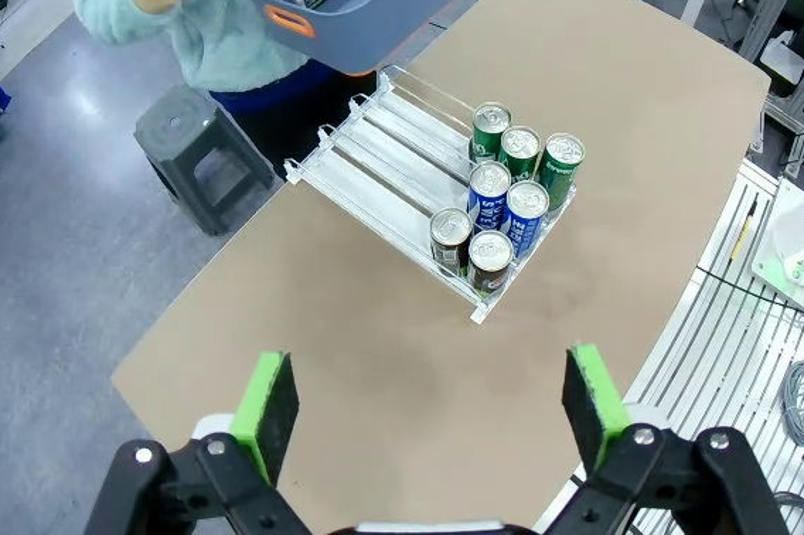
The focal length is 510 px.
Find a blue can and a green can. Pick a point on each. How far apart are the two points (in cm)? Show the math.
Blue can: at (528, 198), depth ≈ 60.1 cm
Green can: at (562, 156), depth ≈ 62.3 cm
Gap in the image plane ≈ 7.2 cm
Depth gap = 62.3 − 60.1 = 2.2 cm
Total distance = √(gap in the image plane² + depth gap²) = √(7.2² + 2.2²) = 7.5 cm
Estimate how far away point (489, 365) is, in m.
0.65
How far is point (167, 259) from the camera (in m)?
1.71
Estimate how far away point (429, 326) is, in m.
0.68
